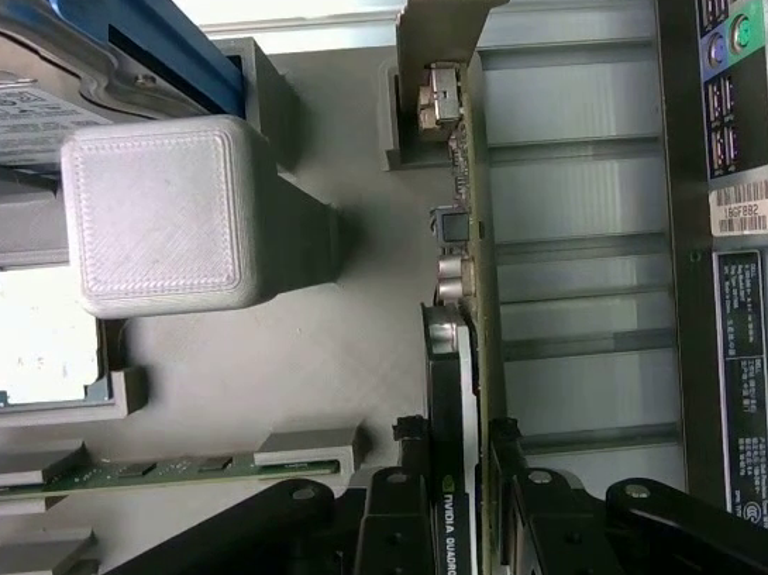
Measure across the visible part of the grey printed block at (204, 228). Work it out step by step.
Actual span ≈ 2.8 cm
Endpoints: (195, 118), (212, 311)
Apparent span = √((212 − 195)² + (311 − 118)²) = 194 px
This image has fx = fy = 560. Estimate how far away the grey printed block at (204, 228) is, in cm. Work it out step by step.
Distance = focal length × actual span ÷ apparent span = 560 × 2.8 ÷ 194 = 8.1 cm
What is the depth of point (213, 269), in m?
0.08
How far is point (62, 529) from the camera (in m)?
0.22
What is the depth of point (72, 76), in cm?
11.3
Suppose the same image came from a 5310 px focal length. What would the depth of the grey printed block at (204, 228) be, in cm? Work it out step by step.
Distance = focal length × actual span ÷ apparent span = 5310 × 2.8 ÷ 194 = 76.6 cm
